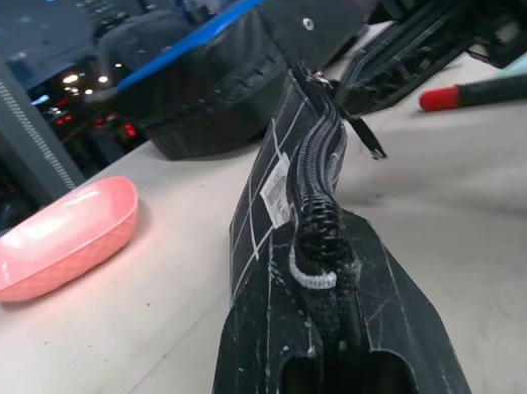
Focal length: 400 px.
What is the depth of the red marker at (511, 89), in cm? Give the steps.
Actual size ≈ 2.0 cm
Edges: (509, 76), (513, 100)
Size in the image = √((513 - 509)² + (100 - 76)²) = 24 px
Distance from the camera = focal length × actual size / size in the image = 400 × 2.0 / 24 = 33.3 cm
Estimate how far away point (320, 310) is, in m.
0.06
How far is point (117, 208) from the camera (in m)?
0.41
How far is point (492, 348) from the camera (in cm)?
15.4
